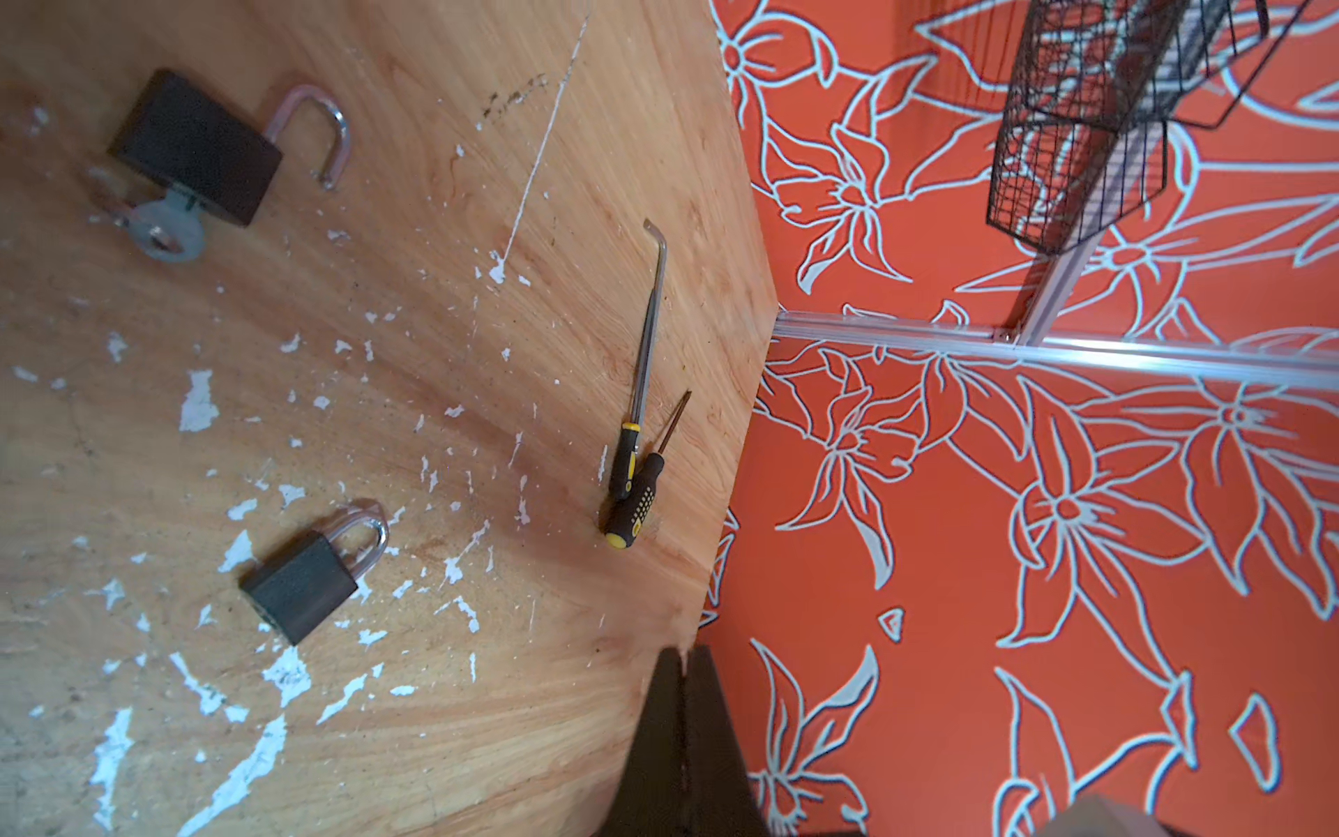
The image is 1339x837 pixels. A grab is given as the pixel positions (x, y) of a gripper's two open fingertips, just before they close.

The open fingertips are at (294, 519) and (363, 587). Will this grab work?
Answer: Yes

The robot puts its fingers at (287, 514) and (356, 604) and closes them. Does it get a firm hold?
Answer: Yes

